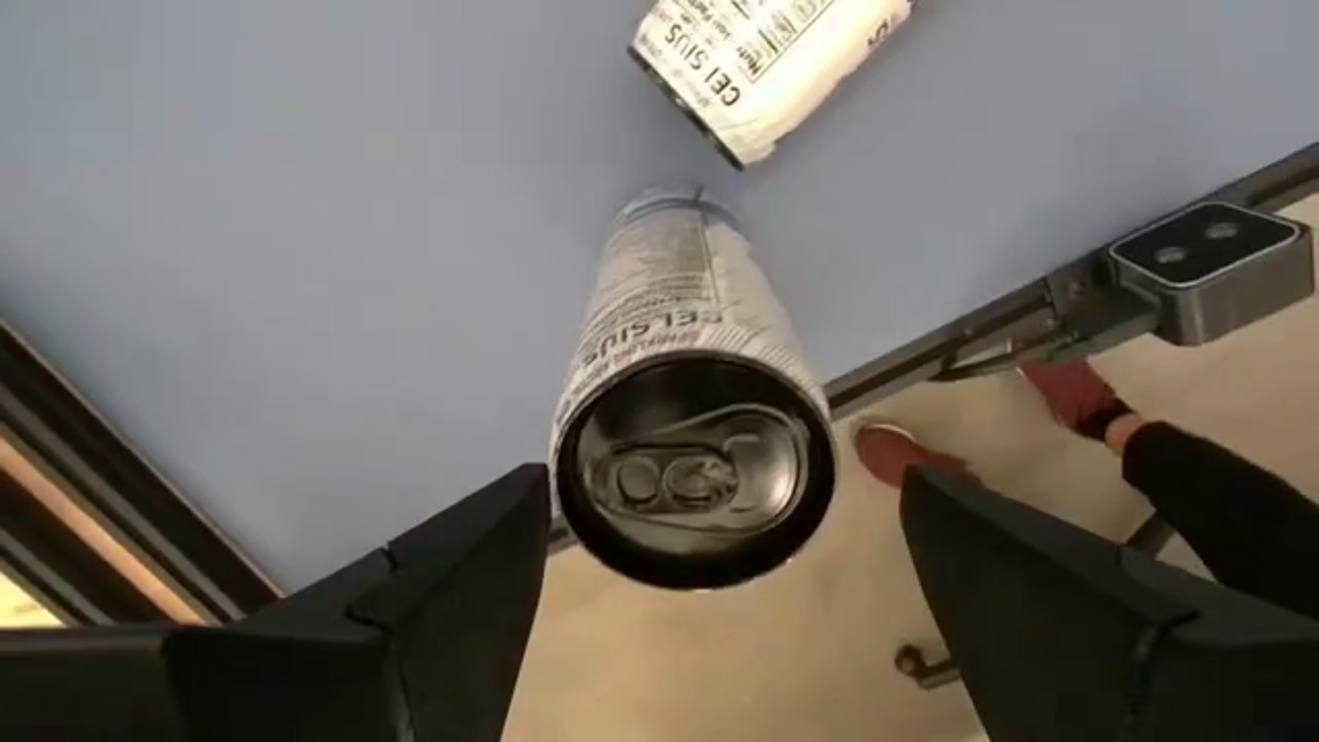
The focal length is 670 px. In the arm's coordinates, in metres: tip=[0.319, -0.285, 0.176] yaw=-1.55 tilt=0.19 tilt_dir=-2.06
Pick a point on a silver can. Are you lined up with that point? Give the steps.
Silver can: pixel (691, 464)
Spot straight below the gripper: (709, 453)
Error right in the image ~ -0.003 m
Error up in the image ~ -0.003 m
Image right, in the arm's axes = (cos(yaw), sin(yaw)) = (cos(-1.55), sin(-1.55)) = (0.021, -1.000)
Image up, in the arm's axes = (-sin(yaw), cos(yaw)) = (1.000, 0.021)
Move = error right * image right + error up * image up = -0.003 * (0.021, -1.000) + (-0.003) * (1.000, 0.021) = (-0.003, 0.003) m
Goal = tip + move = (0.319, -0.285) + (-0.003, 0.003) = (0.316, -0.282) m
Length of the move = sqrt((-0.003)**2 + 0.003**2) = 0.004 m
Lined up (within 0.02 m)? 0.004 < 0.02, so yes
